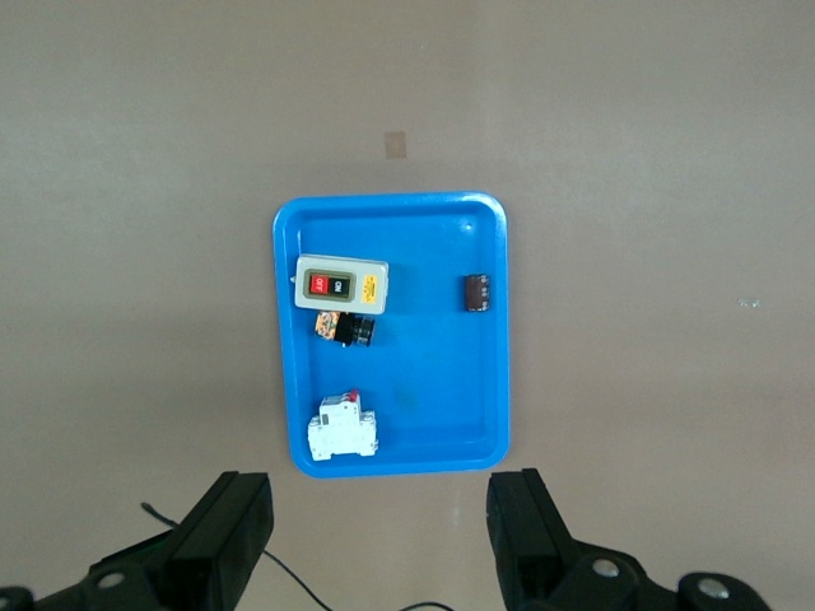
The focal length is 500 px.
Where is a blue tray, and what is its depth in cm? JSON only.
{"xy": [431, 374], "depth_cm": 61.0}
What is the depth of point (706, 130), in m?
0.578
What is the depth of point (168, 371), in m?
0.599
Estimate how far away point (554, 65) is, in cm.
56.1
